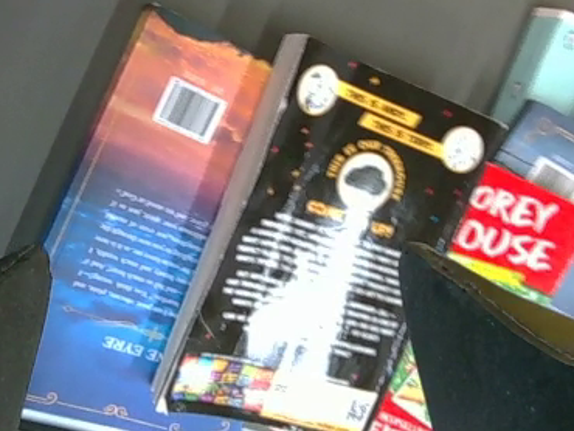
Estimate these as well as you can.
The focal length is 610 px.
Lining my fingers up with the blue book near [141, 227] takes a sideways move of 4.0 cm left.
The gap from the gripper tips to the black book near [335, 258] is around 17.8 cm.
